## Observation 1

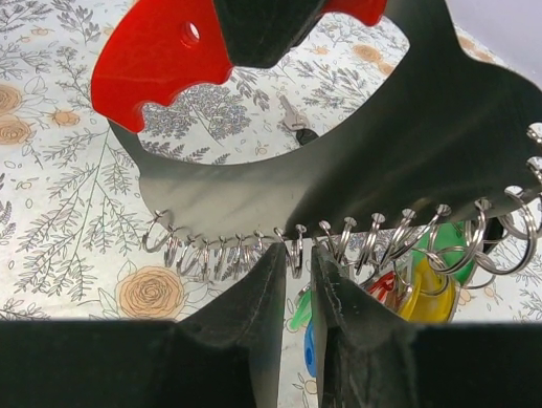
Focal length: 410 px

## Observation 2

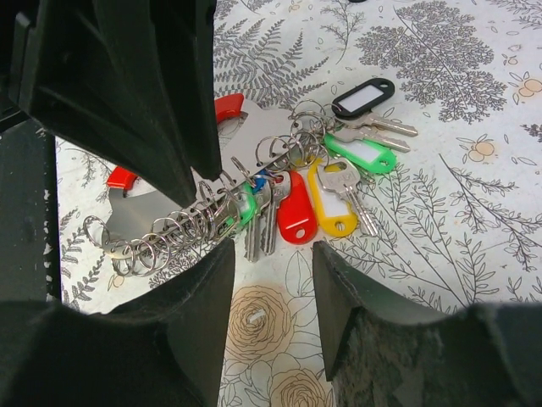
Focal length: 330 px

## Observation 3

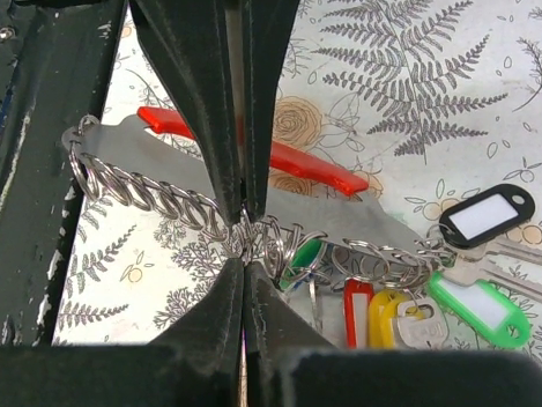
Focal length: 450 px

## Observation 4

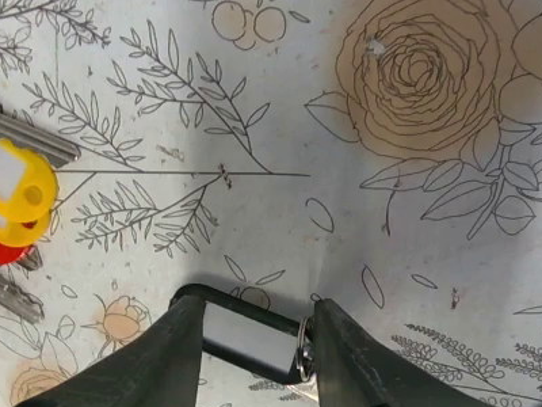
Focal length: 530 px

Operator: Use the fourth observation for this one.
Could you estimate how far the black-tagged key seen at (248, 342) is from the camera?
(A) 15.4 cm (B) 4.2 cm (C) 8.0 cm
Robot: A
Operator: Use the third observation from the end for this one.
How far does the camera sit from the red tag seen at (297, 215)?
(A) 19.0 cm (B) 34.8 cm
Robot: A
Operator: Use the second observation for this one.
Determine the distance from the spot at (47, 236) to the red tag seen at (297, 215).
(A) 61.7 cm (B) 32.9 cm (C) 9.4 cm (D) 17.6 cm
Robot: D
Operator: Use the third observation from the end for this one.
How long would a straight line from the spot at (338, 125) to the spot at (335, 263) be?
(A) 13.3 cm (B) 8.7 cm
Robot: A
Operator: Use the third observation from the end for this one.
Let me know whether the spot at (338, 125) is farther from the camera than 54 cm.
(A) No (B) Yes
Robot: A
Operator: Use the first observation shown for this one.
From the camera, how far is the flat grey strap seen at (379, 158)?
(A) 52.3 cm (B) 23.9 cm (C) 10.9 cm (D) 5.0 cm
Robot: C
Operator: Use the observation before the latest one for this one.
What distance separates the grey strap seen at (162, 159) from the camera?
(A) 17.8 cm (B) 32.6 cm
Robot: A
